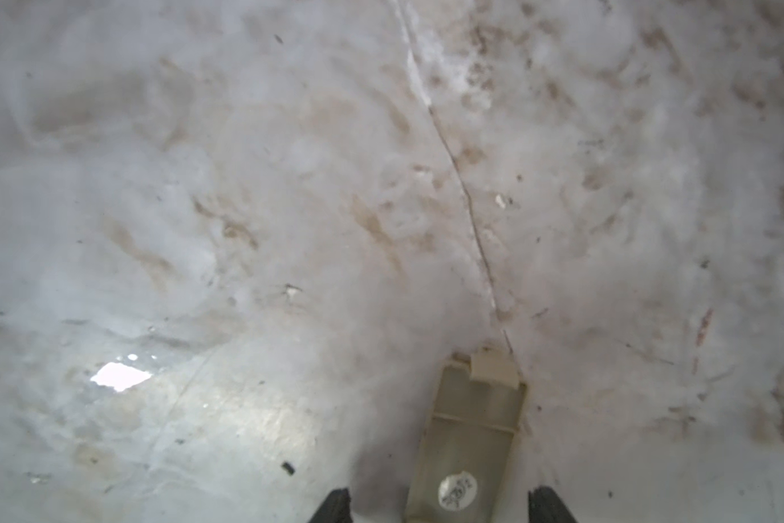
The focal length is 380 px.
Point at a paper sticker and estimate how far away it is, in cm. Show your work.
Position in the image: (458, 492)
Opposite edges: (438, 496), (478, 486)
Span in the image = √((478 - 438)² + (496 - 486)²) = 41 px
Physical span ≈ 1.1 cm
Depth = focal length · physical span / span in the image = 380 · 1.1 / 41 = 10.2 cm
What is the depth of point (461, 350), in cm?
9.6
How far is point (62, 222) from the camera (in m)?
0.085
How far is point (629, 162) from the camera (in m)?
0.091
